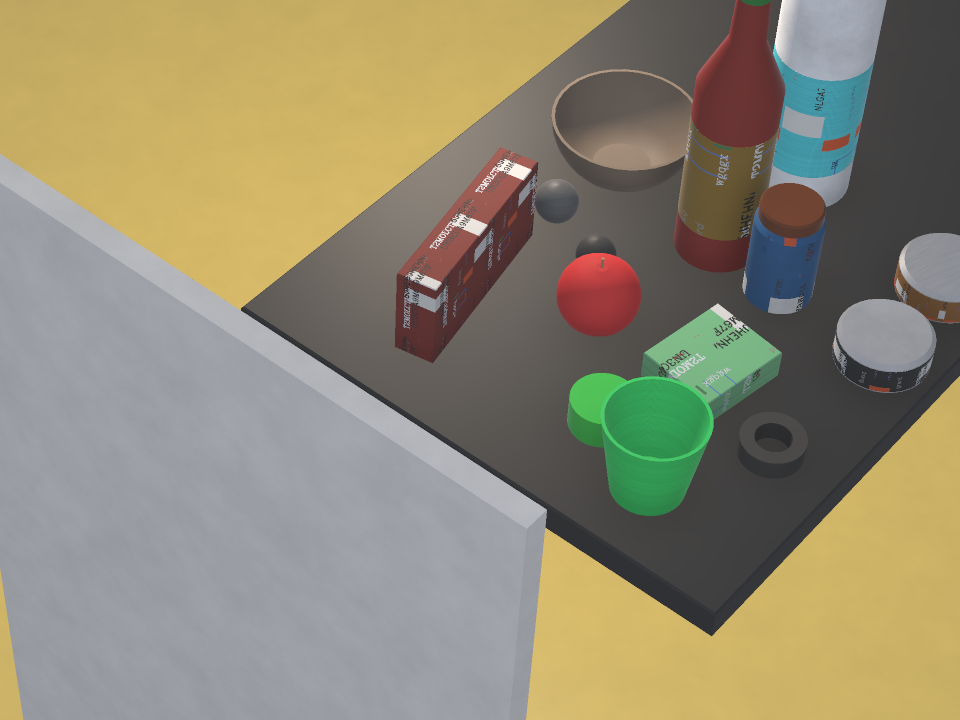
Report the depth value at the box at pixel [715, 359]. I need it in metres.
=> The depth is 2.14 meters.
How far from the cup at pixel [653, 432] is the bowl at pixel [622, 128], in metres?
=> About 0.39 meters, straight-line.
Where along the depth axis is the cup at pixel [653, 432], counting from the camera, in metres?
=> Roughly 2.08 meters from the viewpoint.
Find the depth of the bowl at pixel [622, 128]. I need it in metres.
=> I'd say 2.36 meters.
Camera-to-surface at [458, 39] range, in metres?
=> Its depth is about 3.56 meters.
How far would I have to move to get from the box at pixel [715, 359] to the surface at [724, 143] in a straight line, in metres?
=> Straight line: 0.18 meters.
